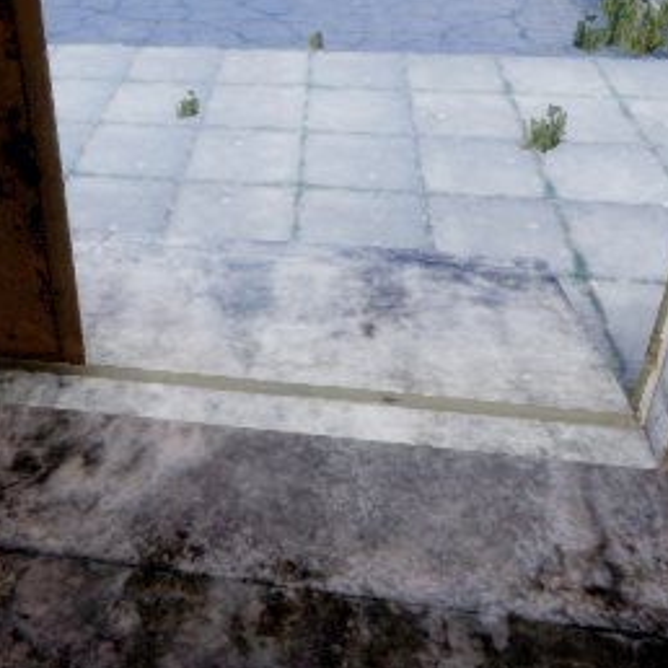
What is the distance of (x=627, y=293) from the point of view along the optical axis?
605cm

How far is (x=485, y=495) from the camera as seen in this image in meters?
4.17

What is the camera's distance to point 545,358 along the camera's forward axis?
16.6 feet

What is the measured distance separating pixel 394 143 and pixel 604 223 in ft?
6.12

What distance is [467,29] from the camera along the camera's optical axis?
32.0 feet

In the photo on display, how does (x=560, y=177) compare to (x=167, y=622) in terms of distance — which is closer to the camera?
(x=167, y=622)

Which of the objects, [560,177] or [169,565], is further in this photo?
[560,177]

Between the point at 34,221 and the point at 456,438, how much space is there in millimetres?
2317

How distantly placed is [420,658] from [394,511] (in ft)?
2.10

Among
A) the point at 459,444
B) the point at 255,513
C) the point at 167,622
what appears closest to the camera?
the point at 167,622

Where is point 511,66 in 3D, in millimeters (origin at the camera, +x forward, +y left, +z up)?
(8938, -1885, 2891)

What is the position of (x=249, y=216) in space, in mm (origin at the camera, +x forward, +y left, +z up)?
(6476, 665, 932)

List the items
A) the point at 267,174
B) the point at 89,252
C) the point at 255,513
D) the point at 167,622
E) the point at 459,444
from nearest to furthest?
the point at 167,622, the point at 255,513, the point at 459,444, the point at 89,252, the point at 267,174

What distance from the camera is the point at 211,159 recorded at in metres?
7.12

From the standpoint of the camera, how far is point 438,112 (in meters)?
8.01

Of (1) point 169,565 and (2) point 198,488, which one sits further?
(2) point 198,488

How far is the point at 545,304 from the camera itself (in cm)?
565

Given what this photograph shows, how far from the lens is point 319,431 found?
4359mm

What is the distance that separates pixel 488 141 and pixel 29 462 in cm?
514

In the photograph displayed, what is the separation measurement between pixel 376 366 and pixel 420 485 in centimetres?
83

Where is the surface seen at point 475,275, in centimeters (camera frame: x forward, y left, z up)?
(595, -93, 44)

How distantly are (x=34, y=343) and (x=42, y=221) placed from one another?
820mm

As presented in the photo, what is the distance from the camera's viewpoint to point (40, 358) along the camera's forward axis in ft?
14.8
